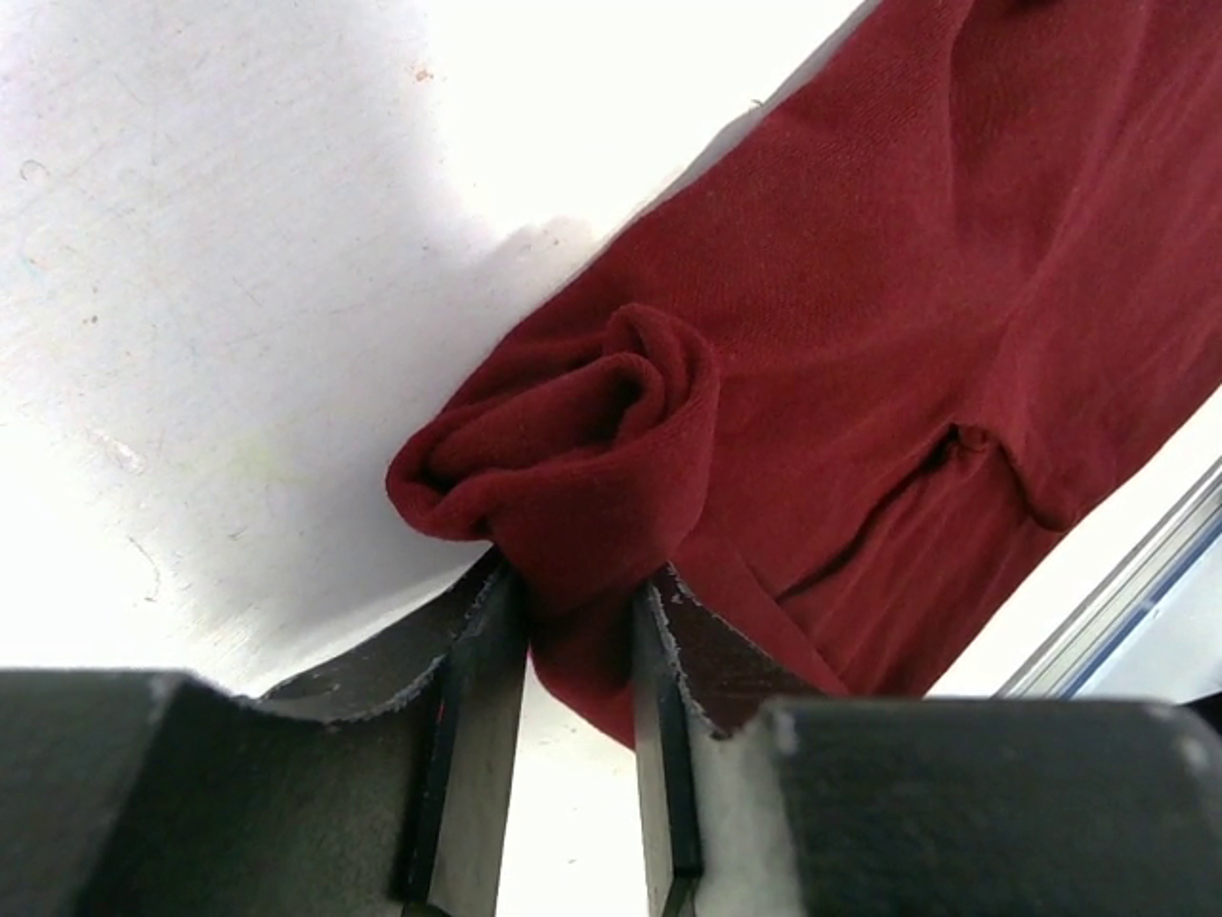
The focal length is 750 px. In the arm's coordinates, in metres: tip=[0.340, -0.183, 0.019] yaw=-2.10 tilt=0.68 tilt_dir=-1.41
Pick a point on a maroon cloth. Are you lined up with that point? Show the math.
Maroon cloth: at (854, 373)
Where the gripper would land if lowered straight down: (578, 552)
Offset right in the image ≈ 0.074 m
Offset up in the image ≈ 0.025 m
Image right, in the arm's axes = (cos(yaw), sin(yaw)) = (cos(-2.10), sin(-2.10)) = (-0.505, -0.863)
Image up, in the arm's axes = (-sin(yaw), cos(yaw)) = (0.863, -0.505)
Move = offset right × image right + offset up × image up = 0.074 × (-0.505, -0.863) + 0.025 × (0.863, -0.505) = (-0.016, -0.076) m
Goal = tip + move = (0.340, -0.183) + (-0.016, -0.076) = (0.324, -0.259) m
Distance to move = √((-0.016)² + (-0.076)²) = 0.078 m
Lined up (within 0.02 m)? 0.078 ≥ 0.02, so no
